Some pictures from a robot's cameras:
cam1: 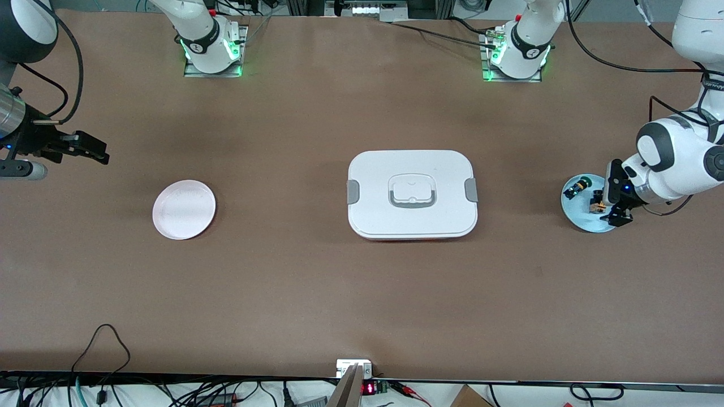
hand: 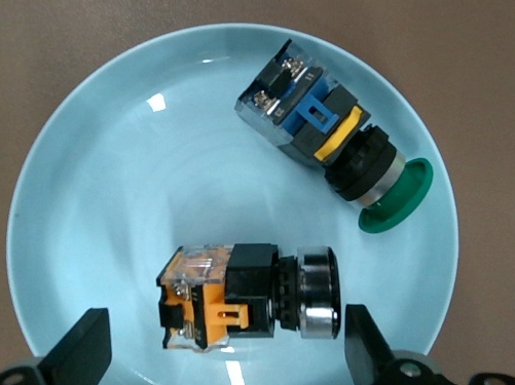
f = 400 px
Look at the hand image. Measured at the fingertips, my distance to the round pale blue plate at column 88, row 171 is 8.6 centimetres.
